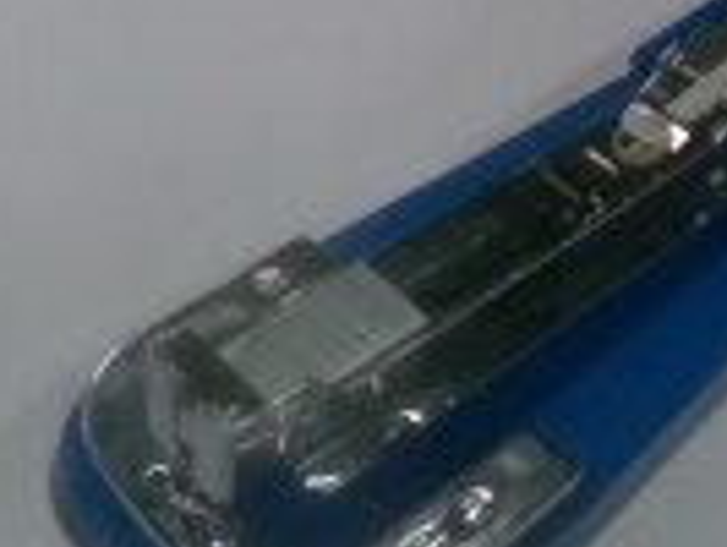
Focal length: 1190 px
Question: The surface at [554, 90] nearer to the lens than the surface at [527, 500]?
A. Yes
B. No
Answer: B

Question: Tell me the distance from the viewpoint to the surface at [440, 352].
A. 3in
B. 6in
Answer: B

Question: The surface at [565, 95] is how far from the camera?
A. 9in
B. 17in
Answer: A

Question: What distance is the surface at [248, 467] from the camera at?
A. 3in
B. 5in
C. 1in
Answer: B

Question: how far away is the surface at [341, 319] from the camera in this shot
A. 12in
B. 26in
C. 6in
D. 3in
Answer: C

Question: distance the surface at [248, 467] and the surface at [565, 95]
A. 10in
B. 2in
C. 1in
D. 5in
Answer: D

Question: depth from camera for the surface at [505, 347]
A. 12in
B. 2in
C. 6in
D. 3in
Answer: C

Question: Please compute the straight-line distance between the surface at [341, 319] and the surface at [554, 90].
A. 8in
B. 36in
C. 17in
D. 4in
Answer: D

